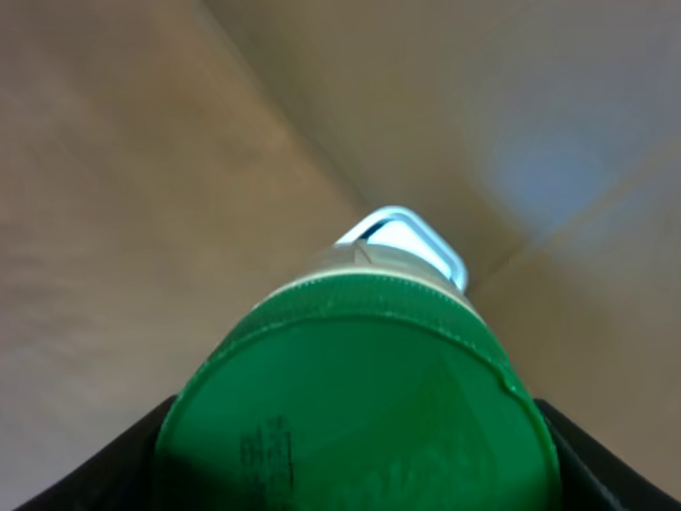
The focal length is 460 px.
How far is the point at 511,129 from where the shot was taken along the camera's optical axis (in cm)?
30.2

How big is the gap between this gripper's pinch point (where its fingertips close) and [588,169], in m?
0.24

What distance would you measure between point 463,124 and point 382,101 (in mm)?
89

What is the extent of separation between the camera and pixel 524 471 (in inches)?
2.68

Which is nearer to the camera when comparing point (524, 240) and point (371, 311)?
point (371, 311)

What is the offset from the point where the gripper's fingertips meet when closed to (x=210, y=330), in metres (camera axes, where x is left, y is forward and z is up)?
(0.102, 0.257, -0.021)

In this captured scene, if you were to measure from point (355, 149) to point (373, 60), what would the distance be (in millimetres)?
94

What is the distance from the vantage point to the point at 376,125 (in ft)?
1.35

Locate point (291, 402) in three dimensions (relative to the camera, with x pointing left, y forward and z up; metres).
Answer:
(0.007, 0.069, -0.022)

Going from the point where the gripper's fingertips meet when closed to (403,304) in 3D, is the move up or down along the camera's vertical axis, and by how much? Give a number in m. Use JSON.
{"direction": "up", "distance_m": 0.027}

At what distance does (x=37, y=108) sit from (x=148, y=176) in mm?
115

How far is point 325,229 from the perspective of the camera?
1.383 feet

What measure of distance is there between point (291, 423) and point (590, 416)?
0.37 metres

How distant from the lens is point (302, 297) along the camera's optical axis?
0.08 m

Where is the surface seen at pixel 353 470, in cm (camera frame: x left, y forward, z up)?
(-0.2, 6.9, -3.2)

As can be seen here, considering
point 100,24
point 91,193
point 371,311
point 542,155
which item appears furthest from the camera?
point 100,24

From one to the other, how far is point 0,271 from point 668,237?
0.44 metres

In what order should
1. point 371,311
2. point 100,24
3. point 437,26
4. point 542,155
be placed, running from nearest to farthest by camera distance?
1. point 371,311
2. point 542,155
3. point 437,26
4. point 100,24

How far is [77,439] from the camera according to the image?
29.8 cm

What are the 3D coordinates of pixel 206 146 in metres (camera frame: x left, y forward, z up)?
(0.124, 0.436, 0.101)

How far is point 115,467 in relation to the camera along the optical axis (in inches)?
2.58

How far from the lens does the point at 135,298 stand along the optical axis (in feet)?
1.15

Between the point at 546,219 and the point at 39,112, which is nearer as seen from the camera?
the point at 546,219

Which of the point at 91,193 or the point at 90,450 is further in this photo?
the point at 91,193

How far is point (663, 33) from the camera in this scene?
0.691 ft

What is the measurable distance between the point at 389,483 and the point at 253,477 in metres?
0.02

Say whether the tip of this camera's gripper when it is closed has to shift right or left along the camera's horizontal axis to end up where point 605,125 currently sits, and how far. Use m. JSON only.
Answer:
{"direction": "right", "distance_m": 0.145}
